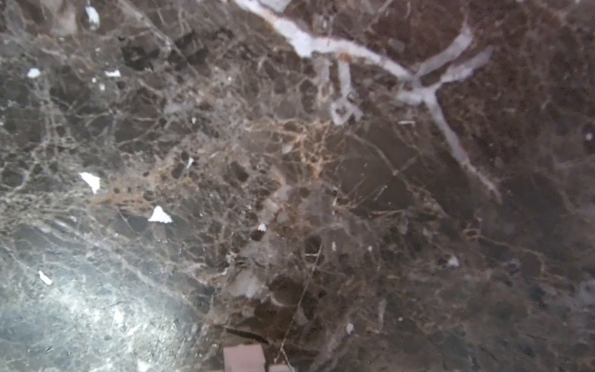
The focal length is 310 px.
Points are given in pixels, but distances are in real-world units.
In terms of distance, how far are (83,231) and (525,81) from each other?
16.9 centimetres

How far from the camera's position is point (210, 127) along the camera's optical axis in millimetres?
113

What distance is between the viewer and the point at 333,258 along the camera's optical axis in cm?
12.0

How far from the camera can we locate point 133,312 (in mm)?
107

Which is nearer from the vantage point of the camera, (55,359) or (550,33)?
(55,359)

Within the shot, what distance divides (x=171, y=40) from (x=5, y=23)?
2.37 inches

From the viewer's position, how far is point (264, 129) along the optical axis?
0.381 ft

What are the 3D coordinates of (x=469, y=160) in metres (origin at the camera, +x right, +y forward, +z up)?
(0.061, 0.129, 0.007)

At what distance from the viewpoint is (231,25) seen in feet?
0.376

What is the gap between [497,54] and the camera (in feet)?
0.427

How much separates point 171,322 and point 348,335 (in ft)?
0.228

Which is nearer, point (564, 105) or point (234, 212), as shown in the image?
point (234, 212)

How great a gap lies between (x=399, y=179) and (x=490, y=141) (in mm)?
35

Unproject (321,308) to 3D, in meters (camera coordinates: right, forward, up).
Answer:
(0.008, 0.119, -0.044)

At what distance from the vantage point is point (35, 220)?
0.331 ft

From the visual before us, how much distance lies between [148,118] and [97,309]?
7.2 cm

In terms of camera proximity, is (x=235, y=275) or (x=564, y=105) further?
(x=564, y=105)

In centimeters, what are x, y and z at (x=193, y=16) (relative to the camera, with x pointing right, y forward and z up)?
(-3.8, 11.2, 5.6)

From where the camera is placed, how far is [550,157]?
0.438 ft

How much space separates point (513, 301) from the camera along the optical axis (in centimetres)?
13.2

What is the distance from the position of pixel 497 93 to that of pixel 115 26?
0.454 ft
